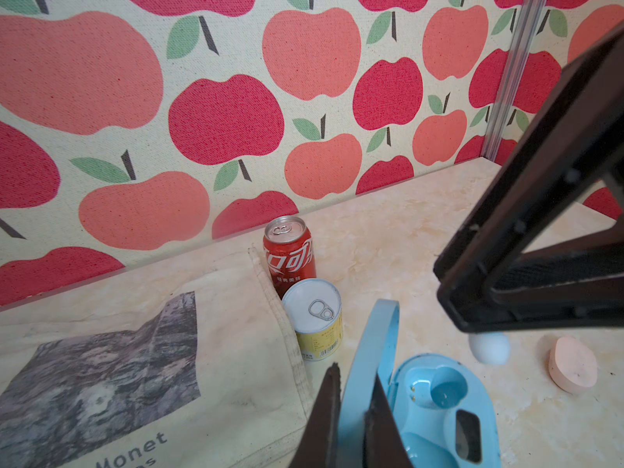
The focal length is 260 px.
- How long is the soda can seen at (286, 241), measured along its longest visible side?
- About 8.6 cm.
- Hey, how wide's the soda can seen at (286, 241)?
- Just about 5.9 cm.
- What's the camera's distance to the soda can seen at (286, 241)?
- Roughly 32.9 cm from the viewpoint.
